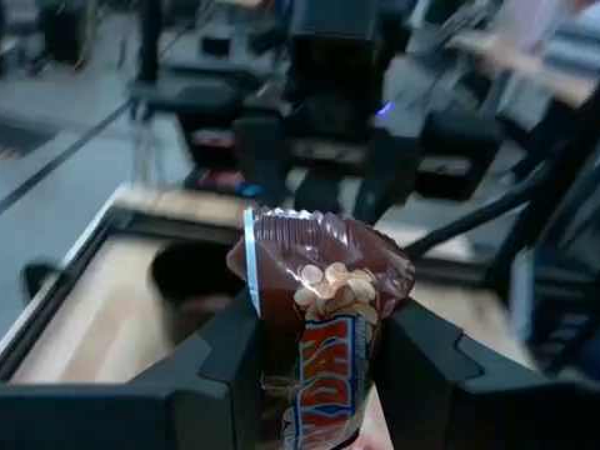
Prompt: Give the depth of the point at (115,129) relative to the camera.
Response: ~306.3 cm.

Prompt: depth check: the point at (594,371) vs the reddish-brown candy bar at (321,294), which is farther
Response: The point at (594,371).

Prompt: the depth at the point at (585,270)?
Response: ~86.3 cm.

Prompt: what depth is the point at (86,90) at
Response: ~360.0 cm.

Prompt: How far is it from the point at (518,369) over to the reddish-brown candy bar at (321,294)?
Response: ~3.5 cm.

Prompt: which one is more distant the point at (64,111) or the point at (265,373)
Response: The point at (64,111).

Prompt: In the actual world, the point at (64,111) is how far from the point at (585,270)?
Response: ~354.6 cm.

